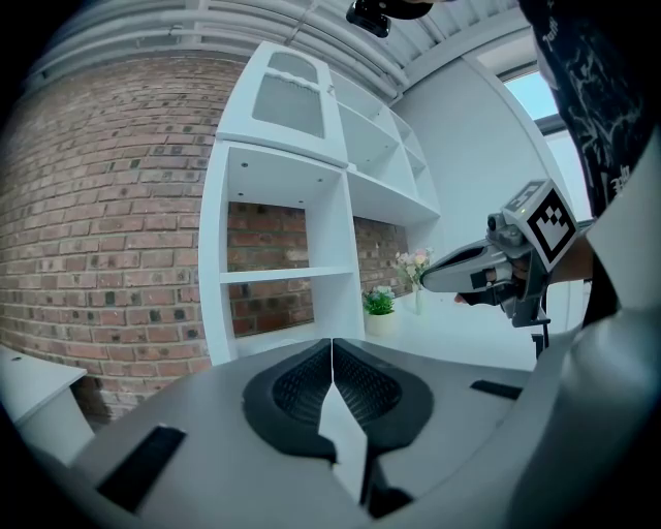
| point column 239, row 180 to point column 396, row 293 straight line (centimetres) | 98 |
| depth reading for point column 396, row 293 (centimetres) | 95 |
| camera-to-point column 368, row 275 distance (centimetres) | 82 |
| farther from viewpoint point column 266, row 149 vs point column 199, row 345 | point column 199, row 345 |
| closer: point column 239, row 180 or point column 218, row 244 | point column 218, row 244 |
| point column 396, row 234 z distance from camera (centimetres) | 102 |
